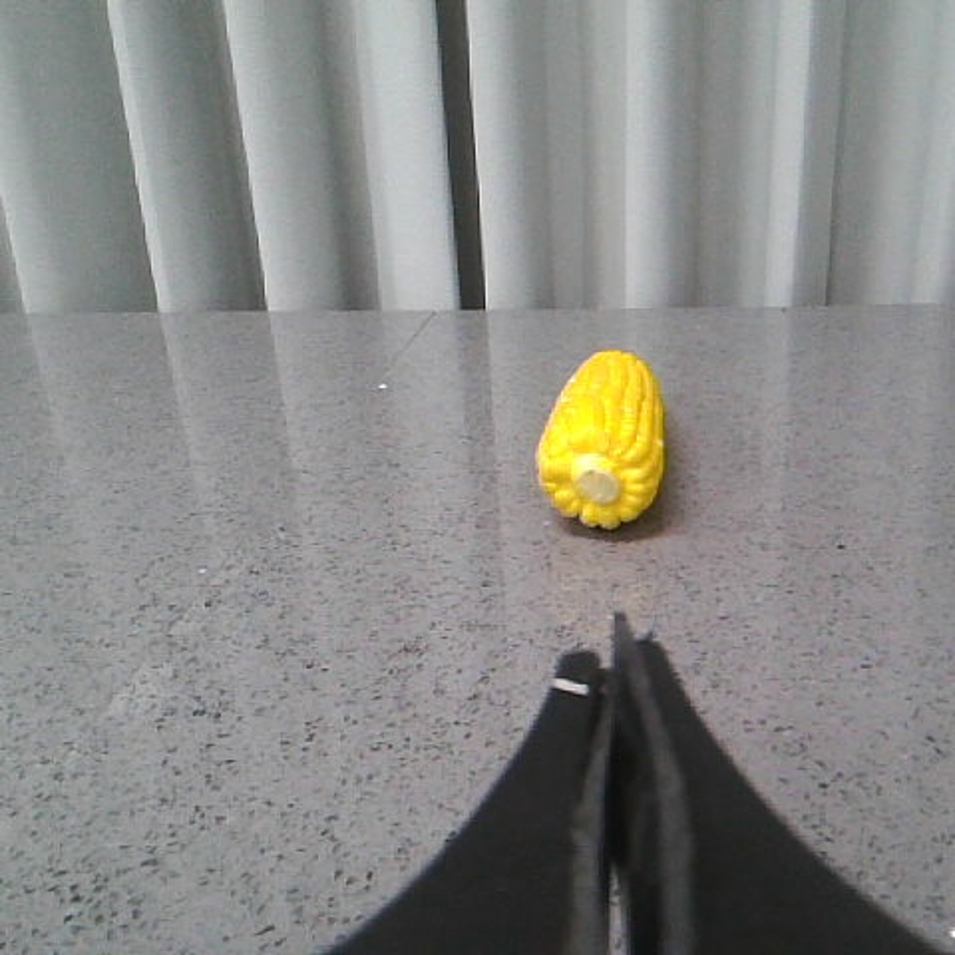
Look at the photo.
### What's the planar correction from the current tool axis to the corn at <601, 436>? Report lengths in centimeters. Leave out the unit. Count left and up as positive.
[0.4, -5.6]

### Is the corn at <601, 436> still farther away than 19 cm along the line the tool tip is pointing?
yes

